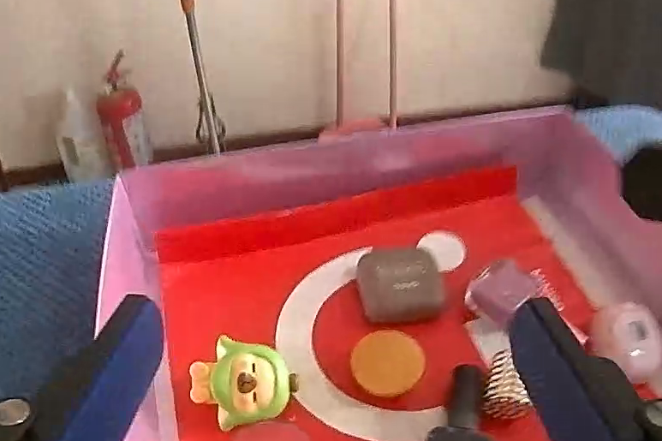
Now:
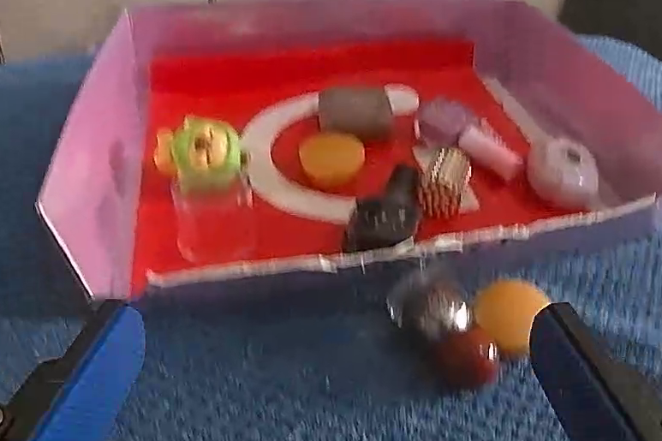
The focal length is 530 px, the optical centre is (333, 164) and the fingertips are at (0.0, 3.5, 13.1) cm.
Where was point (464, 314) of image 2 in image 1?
out of view
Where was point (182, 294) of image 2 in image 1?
out of view
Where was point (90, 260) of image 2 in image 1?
out of view
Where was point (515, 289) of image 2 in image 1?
out of view
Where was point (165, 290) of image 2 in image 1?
out of view
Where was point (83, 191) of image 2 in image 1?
out of view
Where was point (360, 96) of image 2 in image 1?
[402, 261]
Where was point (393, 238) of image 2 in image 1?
out of view
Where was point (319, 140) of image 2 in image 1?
[369, 343]
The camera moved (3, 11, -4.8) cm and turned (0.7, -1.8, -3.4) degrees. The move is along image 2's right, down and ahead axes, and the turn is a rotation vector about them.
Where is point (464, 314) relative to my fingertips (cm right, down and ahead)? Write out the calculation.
Match in image 1: out of view, so can't triangulate
Depth by eye ≈ 20.5 cm
Right of the camera ≈ 5.4 cm
Down from the camera ≈ 6.1 cm
Offset = (right, down, depth) − fingertips = (5.4, 6.1, 20.5) − (0.0, 3.5, 13.1) = (5.4, 2.6, 7.4) cm
Between the fingers? no
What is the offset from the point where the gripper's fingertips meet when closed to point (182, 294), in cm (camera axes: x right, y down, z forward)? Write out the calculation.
Match in image 1: out of view, so can't triangulate
Depth by eye ≈ 20.1 cm
Right of the camera ≈ -6.0 cm
Down from the camera ≈ 5.2 cm
Offset = (right, down, depth) − fingertips = (-6.0, 5.2, 20.1) − (0.0, 3.5, 13.1) = (-6.0, 1.7, 7.0) cm
Between the fingers? no
